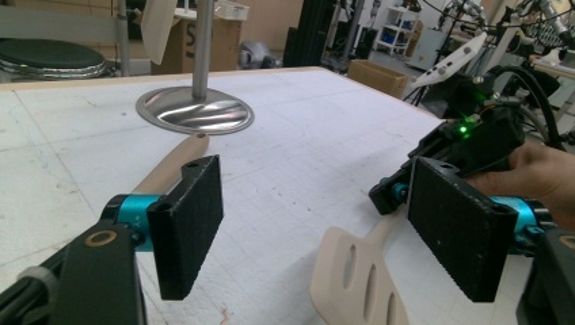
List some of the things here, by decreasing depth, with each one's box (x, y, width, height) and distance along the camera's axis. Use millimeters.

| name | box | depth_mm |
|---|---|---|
| cardboard box | [347, 60, 61, 39] | 2112 |
| cardboard box | [151, 18, 90, 56] | 1826 |
| black round stool | [0, 39, 106, 41] | 949 |
| metal utensil stand | [136, 0, 118, 134] | 364 |
| beige utensil | [133, 133, 76, 62] | 240 |

